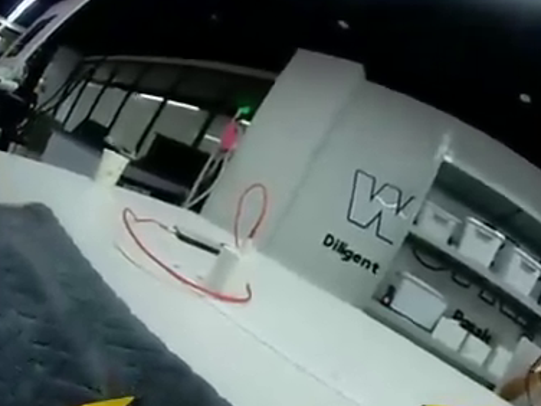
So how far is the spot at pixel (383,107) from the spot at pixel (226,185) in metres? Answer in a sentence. They're about 1.64 metres apart.
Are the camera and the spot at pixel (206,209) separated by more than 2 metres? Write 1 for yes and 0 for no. 1
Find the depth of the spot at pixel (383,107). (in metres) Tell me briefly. 2.65 metres, roughly.
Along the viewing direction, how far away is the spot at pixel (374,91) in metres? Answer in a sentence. Its depth is about 2.71 metres.
